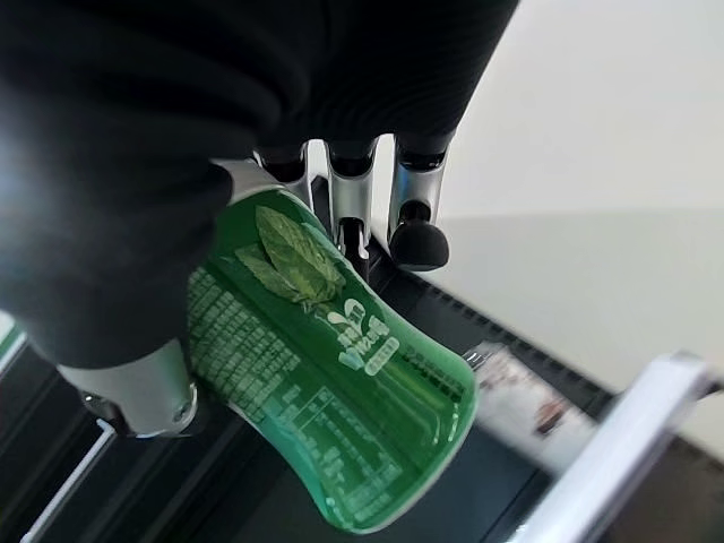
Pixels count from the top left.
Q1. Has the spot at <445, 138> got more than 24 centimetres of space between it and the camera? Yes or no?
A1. no

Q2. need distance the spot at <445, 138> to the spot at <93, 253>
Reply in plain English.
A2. Close to 9.0 centimetres.

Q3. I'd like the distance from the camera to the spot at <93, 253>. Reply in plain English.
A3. 5.4 centimetres, roughly.

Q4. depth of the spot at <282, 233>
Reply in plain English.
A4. Somewhere near 9.1 centimetres.

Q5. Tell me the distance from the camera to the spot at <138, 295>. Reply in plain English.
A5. About 6.2 centimetres.

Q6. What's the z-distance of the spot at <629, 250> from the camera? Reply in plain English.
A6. 38.5 centimetres.

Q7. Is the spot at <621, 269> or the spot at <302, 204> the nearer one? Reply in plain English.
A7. The spot at <302, 204>.

